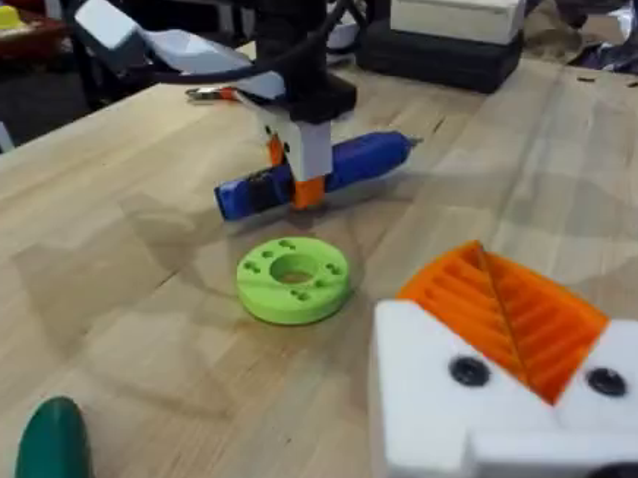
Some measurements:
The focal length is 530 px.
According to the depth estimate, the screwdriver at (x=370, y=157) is 20.6 inches from the camera.
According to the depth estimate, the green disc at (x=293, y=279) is 17.0 inches from the camera.
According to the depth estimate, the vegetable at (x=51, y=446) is 11.4 inches from the camera.
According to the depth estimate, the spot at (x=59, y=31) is 57.7 inches from the camera.
